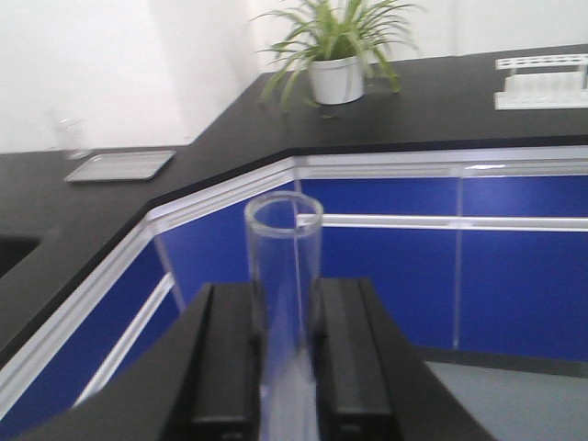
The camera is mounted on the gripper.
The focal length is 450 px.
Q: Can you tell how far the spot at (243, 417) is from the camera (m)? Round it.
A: 0.07 meters
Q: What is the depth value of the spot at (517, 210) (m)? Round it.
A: 1.05 meters
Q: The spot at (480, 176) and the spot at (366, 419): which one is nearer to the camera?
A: the spot at (366, 419)
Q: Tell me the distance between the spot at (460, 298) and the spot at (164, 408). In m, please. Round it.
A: 1.27 meters
